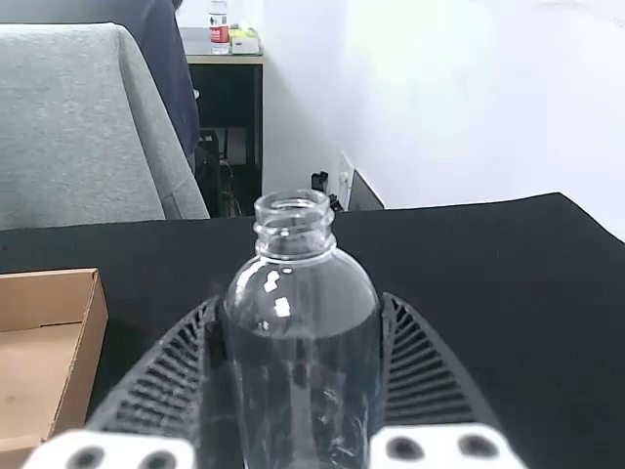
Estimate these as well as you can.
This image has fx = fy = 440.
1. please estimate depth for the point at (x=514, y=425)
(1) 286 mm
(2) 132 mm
(1) 286 mm
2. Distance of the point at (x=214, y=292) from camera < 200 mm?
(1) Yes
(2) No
(2) No
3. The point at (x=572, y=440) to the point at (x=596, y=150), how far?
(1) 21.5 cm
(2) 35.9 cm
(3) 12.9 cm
(2) 35.9 cm
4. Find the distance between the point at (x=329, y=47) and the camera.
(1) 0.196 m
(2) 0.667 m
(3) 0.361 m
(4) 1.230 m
(4) 1.230 m
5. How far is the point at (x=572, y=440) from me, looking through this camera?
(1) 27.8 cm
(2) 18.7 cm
(1) 27.8 cm
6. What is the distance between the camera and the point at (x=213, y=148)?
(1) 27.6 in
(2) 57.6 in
(2) 57.6 in
